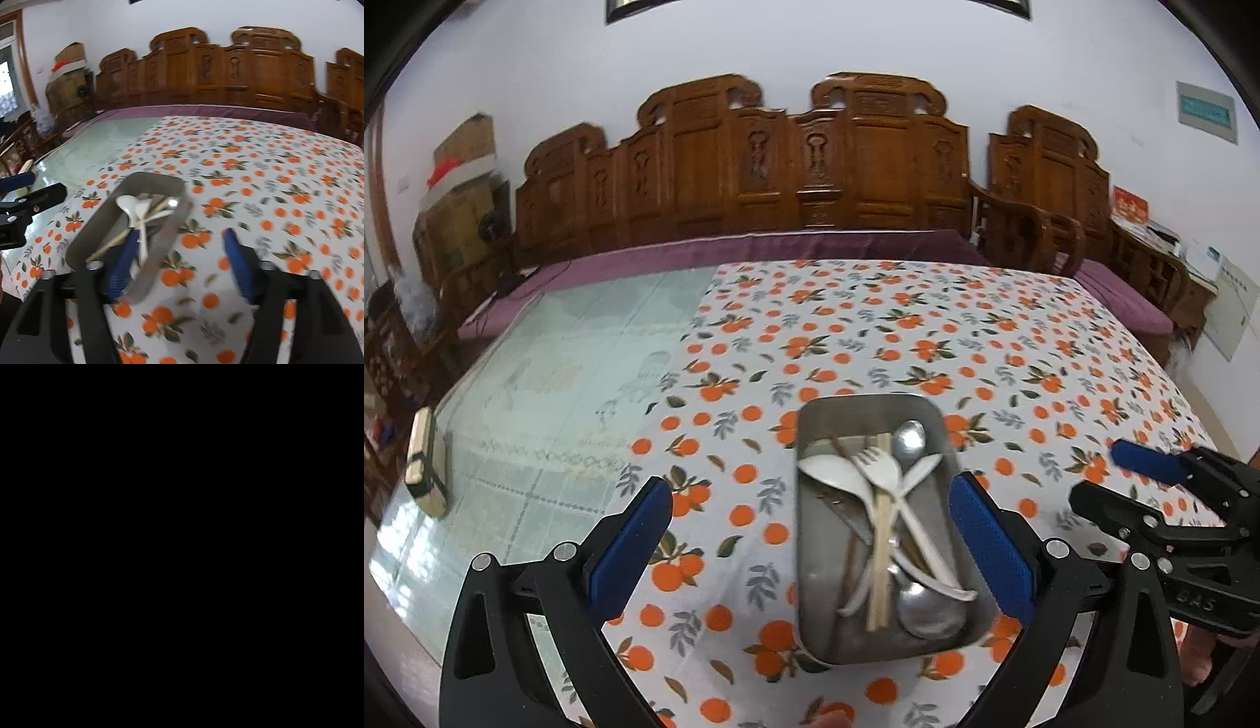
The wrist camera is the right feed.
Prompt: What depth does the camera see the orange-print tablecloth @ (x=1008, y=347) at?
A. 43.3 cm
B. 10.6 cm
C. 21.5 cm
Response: A.

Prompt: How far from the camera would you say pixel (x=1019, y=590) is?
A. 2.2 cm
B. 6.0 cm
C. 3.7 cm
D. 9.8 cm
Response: B.

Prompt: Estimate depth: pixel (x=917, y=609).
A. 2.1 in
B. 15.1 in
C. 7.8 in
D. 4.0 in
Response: C.

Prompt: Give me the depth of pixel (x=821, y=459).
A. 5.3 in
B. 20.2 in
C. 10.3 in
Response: C.

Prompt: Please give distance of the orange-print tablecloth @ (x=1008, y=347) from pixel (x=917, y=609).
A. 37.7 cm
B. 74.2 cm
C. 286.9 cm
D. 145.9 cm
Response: A.

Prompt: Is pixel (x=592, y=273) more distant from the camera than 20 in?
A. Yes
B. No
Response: A.

